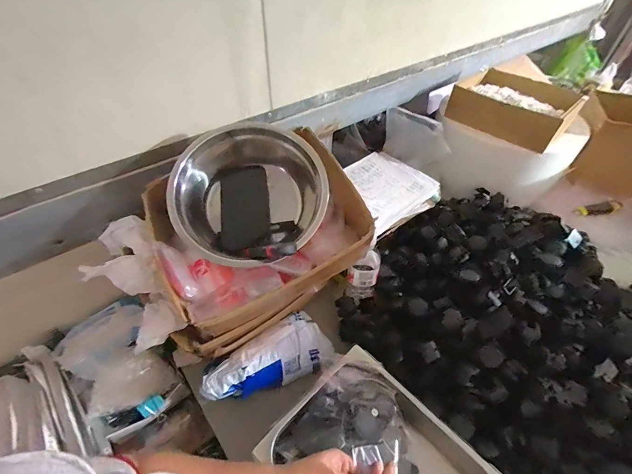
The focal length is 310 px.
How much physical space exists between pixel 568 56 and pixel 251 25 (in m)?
1.87

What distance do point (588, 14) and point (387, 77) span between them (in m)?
1.29

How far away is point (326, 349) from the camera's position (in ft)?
2.13

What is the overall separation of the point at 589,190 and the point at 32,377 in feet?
5.06

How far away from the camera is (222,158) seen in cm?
56.4

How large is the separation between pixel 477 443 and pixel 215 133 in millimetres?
678

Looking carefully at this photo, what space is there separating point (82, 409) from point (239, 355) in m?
0.32

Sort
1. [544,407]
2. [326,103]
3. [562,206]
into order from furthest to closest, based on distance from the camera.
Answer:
1. [562,206]
2. [326,103]
3. [544,407]

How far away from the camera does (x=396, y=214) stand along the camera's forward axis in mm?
780

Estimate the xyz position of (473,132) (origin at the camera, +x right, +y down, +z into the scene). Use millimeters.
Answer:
(490, -328, 984)

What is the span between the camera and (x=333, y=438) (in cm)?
52.0

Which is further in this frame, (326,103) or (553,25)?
(553,25)

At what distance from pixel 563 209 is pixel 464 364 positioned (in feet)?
2.38

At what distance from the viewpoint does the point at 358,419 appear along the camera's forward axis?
0.53m

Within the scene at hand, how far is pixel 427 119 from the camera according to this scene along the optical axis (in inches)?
36.13

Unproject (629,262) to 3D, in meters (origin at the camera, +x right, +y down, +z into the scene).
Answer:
(0.858, 0.068, 0.878)

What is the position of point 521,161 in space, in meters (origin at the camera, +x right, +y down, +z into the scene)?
(0.619, -0.227, 0.957)

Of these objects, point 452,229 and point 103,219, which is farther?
point 452,229

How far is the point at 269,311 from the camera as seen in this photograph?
54.7 centimetres

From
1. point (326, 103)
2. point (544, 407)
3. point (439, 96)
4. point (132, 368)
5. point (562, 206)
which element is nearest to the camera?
point (544, 407)

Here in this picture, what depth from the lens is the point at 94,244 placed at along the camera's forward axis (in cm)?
58.4

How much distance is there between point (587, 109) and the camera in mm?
935
